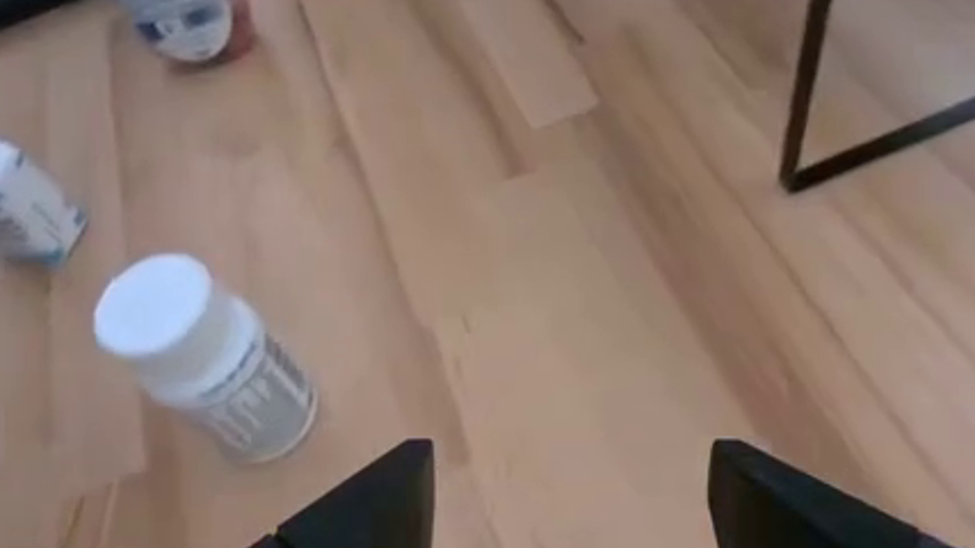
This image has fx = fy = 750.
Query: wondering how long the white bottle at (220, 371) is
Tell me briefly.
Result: 0.100 m end to end.
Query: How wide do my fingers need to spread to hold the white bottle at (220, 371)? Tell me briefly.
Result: The white bottle at (220, 371): about 0.046 m.
